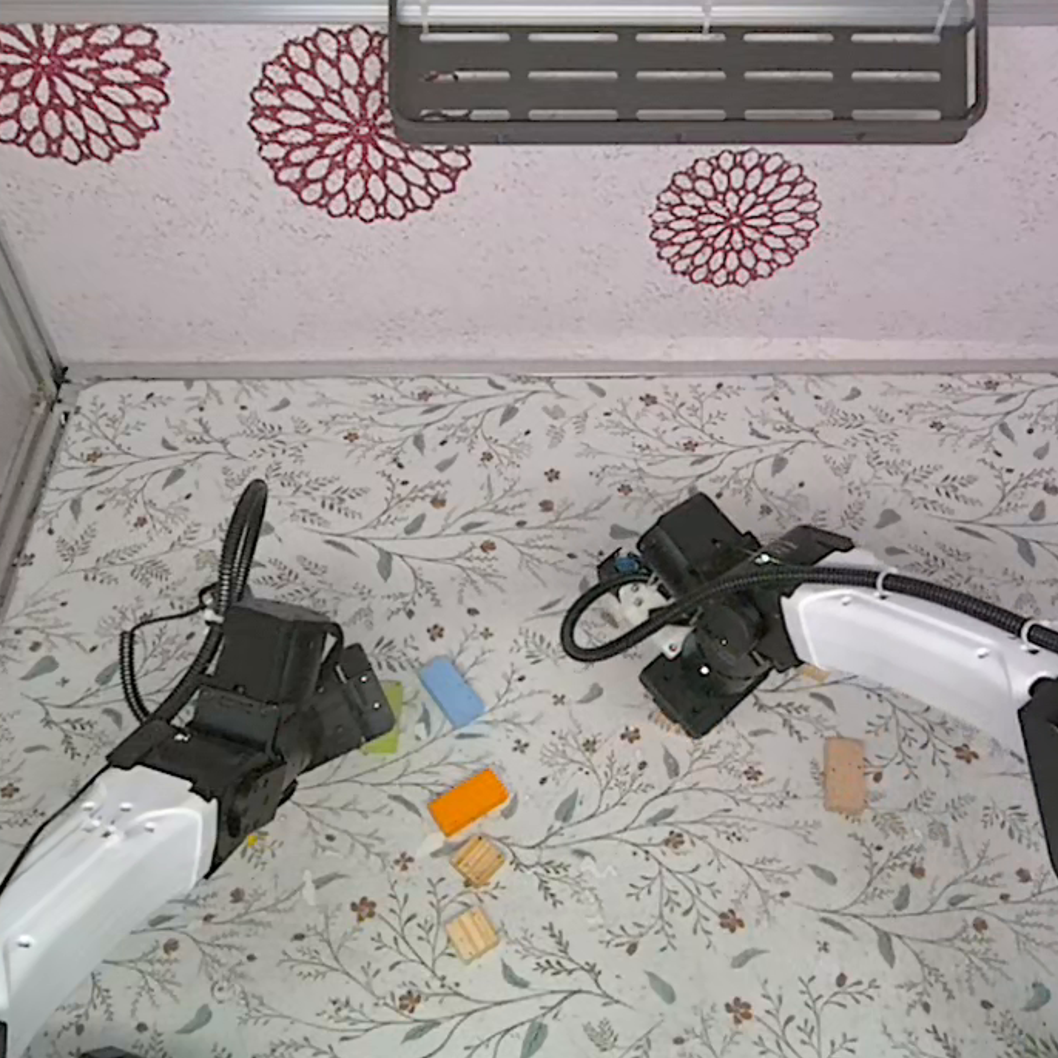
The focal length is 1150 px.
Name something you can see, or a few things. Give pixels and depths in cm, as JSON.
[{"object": "orange wood block", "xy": [455, 808], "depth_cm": 92.2}, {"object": "natural wood block", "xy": [478, 861], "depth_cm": 88.4}, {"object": "blue wood block", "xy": [457, 696], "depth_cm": 98.3}, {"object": "grooved natural block", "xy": [472, 933], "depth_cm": 85.1}, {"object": "long natural wood block", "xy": [844, 756], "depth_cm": 94.8}]
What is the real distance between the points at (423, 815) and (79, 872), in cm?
42.2
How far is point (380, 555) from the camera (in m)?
1.084
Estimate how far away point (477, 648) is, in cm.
102.3
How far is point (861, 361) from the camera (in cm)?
127.6
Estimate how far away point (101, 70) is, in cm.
101.0
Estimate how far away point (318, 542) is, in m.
1.099
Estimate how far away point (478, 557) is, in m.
1.085
